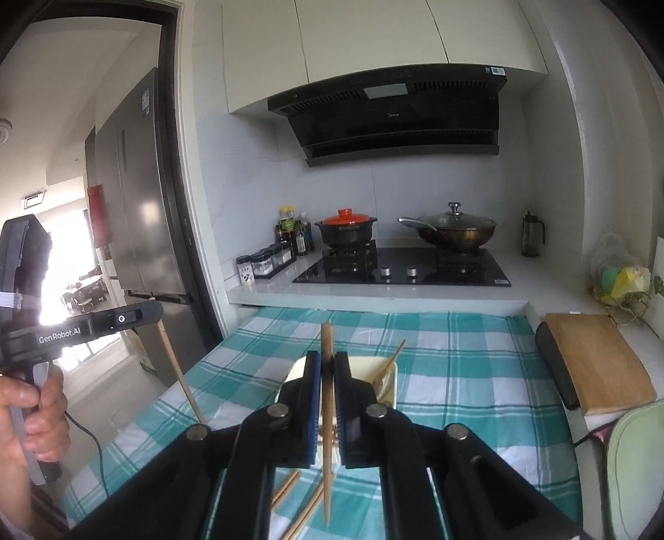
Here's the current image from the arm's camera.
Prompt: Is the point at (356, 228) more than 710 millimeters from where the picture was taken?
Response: yes

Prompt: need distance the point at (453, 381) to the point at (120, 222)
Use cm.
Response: about 158.2 centimeters

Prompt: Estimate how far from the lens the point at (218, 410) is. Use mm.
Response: about 449 millimeters

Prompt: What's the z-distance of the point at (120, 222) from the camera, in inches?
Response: about 41.7 inches

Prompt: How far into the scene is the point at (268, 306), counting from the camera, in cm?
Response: about 89.8 centimeters

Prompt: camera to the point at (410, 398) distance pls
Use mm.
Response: about 432 millimeters

